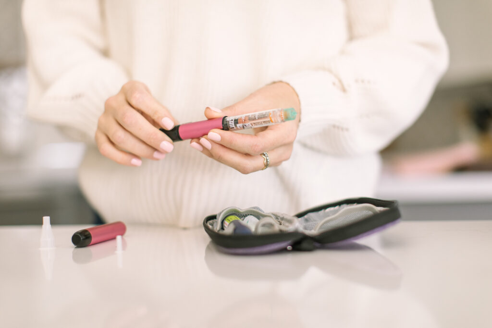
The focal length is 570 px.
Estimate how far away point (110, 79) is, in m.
0.751
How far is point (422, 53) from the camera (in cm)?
73.4
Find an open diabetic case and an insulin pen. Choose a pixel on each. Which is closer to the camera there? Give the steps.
Open diabetic case: pixel (299, 225), depth ≈ 52.0 cm
Insulin pen: pixel (230, 123), depth ≈ 57.8 cm
Compare the depths: 52.0 < 57.8
Closer: open diabetic case
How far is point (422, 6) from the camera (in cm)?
74.4
